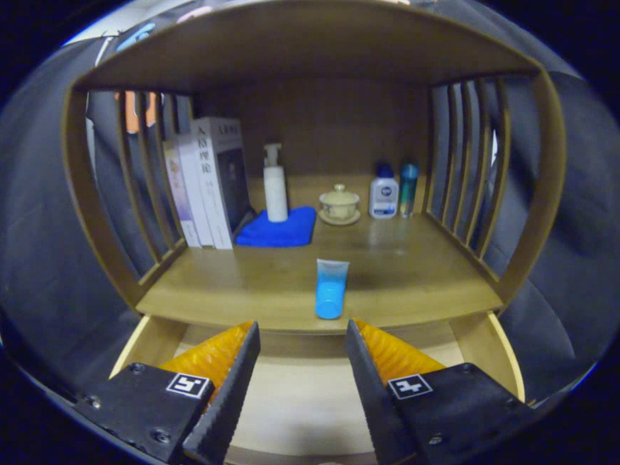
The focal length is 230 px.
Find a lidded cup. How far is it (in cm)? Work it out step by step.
Pixel: (339, 204)
Endpoints: (319, 204), (358, 204)
Apparent span = 358 - 319 = 39 px
Real span ≈ 7.9 cm
Depth = focal length × real span / apparent span = 230 × 7.9 / 39 = 46.6 cm
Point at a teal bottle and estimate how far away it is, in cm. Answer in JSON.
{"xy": [408, 187], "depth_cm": 47.4}
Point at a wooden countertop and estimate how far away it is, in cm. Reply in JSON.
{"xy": [416, 281], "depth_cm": 29.2}
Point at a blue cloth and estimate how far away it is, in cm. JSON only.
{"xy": [277, 230], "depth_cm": 43.4}
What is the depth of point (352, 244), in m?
0.40
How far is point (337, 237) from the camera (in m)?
0.44
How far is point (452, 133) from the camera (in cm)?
32.3
